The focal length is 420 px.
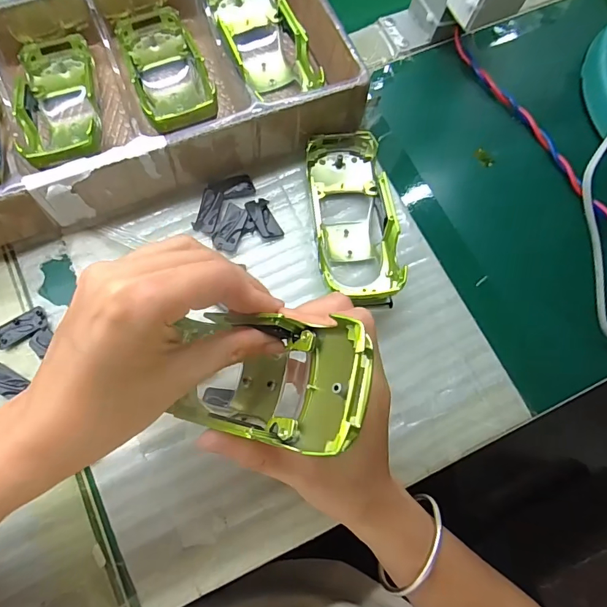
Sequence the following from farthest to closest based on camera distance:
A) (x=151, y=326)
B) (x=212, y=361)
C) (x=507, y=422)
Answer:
(x=507, y=422), (x=212, y=361), (x=151, y=326)

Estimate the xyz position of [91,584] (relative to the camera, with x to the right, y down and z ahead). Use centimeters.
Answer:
(-12.8, 17.0, 23.6)

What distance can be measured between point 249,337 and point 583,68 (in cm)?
39.0

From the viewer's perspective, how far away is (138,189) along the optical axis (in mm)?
286

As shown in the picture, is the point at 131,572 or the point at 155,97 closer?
the point at 131,572

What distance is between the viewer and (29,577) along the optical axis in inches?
9.13

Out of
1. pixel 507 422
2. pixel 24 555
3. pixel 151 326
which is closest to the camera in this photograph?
pixel 151 326

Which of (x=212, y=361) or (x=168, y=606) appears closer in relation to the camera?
(x=212, y=361)

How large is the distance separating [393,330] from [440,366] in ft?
0.130

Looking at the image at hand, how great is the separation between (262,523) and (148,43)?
0.374 m

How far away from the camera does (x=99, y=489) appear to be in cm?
25.0

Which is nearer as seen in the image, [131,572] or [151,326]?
[151,326]

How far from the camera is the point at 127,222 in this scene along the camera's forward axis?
30.5 centimetres

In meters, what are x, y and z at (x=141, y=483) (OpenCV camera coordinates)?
(-0.103, 0.114, 0.253)

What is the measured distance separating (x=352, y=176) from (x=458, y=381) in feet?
0.545

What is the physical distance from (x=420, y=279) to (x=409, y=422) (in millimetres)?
101

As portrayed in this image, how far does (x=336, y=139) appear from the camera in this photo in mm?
323

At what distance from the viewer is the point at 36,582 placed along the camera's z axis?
0.232m

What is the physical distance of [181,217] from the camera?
0.306 meters

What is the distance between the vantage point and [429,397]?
0.289 metres

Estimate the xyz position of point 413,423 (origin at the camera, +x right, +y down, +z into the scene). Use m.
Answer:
(0.071, 0.080, 0.281)

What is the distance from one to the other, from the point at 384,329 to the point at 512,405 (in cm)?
9.9

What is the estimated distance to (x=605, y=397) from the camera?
0.950 metres
